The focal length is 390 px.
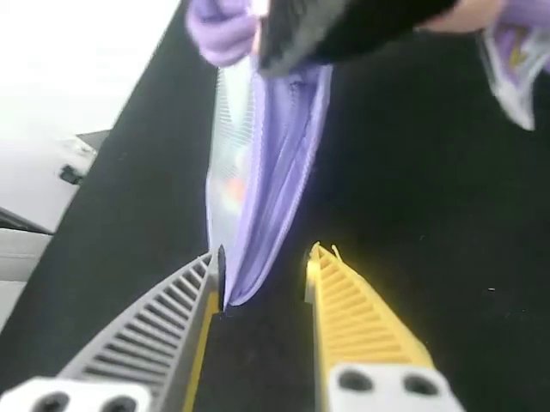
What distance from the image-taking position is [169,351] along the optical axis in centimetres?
8.2

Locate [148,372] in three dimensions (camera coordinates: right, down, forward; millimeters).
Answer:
(-23, 34, 77)

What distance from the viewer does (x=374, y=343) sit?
94 mm

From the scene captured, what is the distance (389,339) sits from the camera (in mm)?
95

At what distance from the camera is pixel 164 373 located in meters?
0.077

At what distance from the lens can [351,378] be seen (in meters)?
0.081

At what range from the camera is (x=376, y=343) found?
9.4cm

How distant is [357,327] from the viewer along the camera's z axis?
9.9cm

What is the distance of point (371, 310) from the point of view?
10.5 centimetres

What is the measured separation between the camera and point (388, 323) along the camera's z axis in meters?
0.101
